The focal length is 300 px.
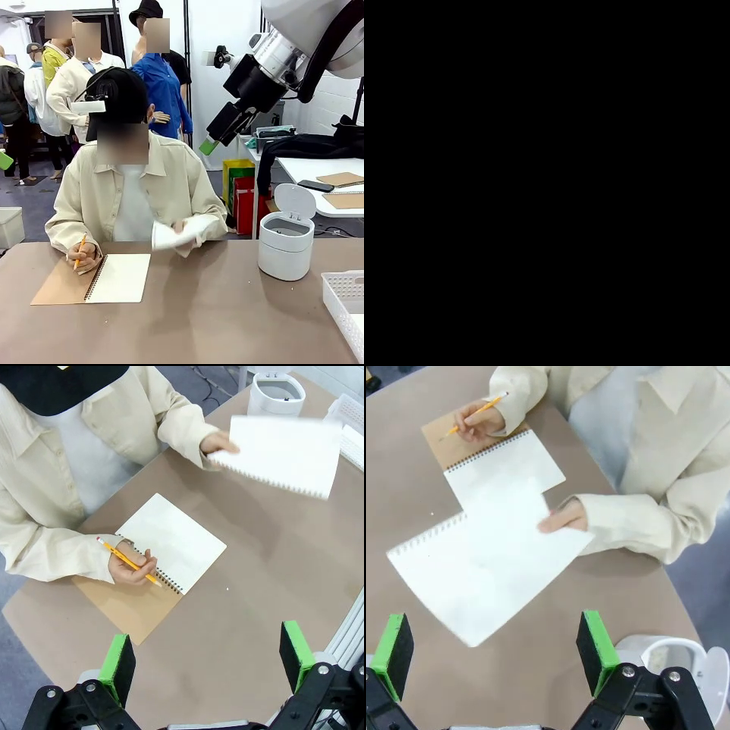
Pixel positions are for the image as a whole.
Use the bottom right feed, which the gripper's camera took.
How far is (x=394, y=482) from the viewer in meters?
0.556

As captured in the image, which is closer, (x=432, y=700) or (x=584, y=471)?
(x=432, y=700)

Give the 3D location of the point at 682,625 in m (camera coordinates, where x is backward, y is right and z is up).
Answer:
(-0.545, 0.273, -0.154)

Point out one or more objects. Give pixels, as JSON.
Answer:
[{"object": "paper", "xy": [480, 567]}]

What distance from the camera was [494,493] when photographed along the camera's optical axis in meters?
0.568

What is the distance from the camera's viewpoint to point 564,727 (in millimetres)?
481

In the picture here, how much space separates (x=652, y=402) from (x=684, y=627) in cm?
42.2

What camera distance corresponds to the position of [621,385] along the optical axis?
470 millimetres

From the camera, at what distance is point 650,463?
0.495m

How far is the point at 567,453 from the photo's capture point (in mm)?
603

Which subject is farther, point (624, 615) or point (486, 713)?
point (624, 615)

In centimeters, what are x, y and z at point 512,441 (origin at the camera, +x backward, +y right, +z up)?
(-59.6, -7.0, 22.3)

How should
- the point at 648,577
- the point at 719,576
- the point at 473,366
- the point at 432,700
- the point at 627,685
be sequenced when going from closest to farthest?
the point at 627,685 → the point at 432,700 → the point at 648,577 → the point at 473,366 → the point at 719,576

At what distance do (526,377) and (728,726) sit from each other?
0.893 m

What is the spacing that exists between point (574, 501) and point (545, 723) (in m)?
0.397

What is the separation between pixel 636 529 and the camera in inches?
18.65

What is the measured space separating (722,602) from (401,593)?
1.618m

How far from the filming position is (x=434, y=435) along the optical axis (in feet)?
1.927
